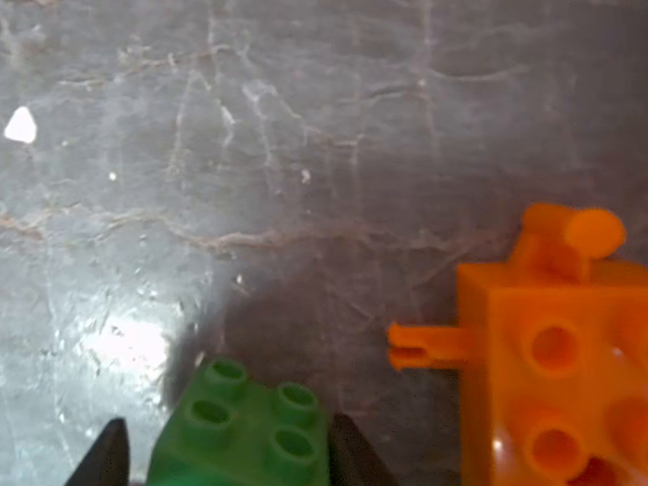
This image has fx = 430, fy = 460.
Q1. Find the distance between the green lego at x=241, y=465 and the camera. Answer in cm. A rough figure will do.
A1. 8 cm

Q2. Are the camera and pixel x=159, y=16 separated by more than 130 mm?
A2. Nope

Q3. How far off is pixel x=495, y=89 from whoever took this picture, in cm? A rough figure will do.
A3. 10 cm

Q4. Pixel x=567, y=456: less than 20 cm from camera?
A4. Yep

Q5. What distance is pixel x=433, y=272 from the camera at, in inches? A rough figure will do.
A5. 4 in

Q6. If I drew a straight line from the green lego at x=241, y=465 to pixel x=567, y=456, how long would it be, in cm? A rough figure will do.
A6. 6 cm

